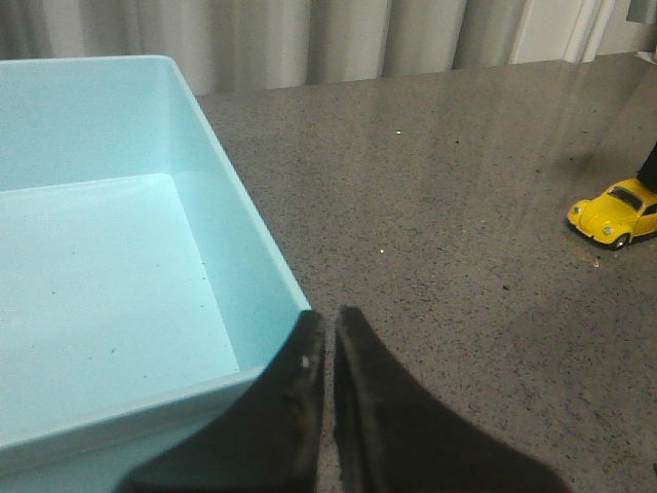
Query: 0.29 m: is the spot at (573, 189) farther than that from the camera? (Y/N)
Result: Y
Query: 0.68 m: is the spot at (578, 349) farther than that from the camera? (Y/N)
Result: N
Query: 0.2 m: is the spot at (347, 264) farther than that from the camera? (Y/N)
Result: Y
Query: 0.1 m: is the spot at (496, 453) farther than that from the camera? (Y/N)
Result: N
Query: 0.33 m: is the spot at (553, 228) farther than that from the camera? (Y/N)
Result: Y
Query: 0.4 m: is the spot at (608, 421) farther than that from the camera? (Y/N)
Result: N
